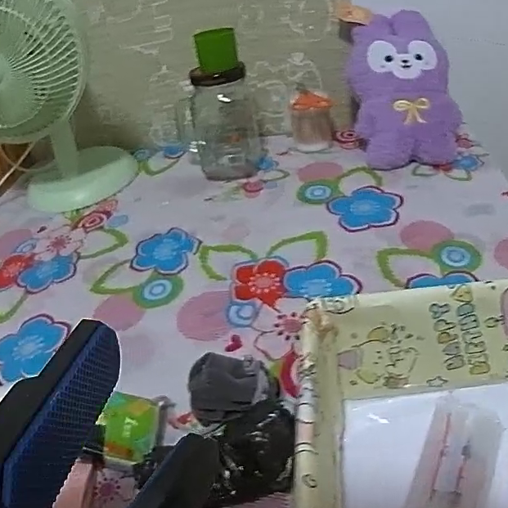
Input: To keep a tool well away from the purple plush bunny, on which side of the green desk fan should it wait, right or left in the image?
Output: left
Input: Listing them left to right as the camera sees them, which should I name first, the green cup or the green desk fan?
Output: the green desk fan
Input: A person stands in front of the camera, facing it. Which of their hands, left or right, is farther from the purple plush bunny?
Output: right
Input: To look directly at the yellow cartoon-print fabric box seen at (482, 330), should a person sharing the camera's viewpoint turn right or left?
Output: right
